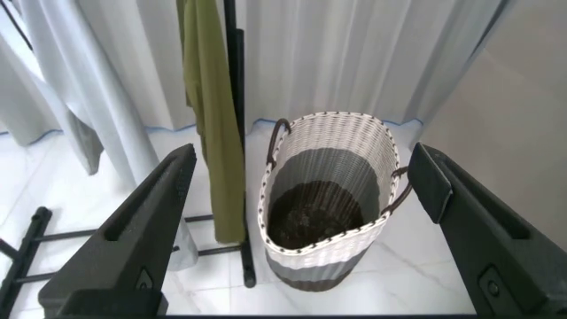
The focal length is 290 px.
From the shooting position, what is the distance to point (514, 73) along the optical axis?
3.278 ft

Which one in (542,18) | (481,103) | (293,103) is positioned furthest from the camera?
(293,103)

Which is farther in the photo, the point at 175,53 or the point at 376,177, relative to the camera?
the point at 175,53

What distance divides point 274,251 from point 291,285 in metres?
0.406

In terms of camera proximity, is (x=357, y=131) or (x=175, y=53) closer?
(x=357, y=131)

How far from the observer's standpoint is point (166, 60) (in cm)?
118.4

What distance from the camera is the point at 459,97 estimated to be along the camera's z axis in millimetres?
1228

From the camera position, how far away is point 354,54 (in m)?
1.243

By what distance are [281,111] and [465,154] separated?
0.850m

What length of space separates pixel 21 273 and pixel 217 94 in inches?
39.34

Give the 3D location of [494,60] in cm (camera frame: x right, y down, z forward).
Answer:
(80.1, -36.6, 107.0)

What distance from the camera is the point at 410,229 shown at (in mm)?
1153

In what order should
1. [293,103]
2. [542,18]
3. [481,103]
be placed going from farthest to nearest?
[293,103]
[481,103]
[542,18]

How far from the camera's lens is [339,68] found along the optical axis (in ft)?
4.202

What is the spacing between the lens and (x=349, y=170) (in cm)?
103.1

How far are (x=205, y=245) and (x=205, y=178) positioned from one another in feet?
1.030

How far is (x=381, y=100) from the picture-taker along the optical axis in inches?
57.77

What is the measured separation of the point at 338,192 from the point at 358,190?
8.6 centimetres

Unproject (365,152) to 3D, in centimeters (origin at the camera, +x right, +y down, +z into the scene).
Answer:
(27.9, -1.7, 96.5)

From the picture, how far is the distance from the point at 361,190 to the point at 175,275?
69.4 cm

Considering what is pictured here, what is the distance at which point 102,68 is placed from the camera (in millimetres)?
378

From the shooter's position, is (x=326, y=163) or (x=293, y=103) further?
(x=293, y=103)

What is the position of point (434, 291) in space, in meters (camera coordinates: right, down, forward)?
(0.529, 0.464, 0.985)
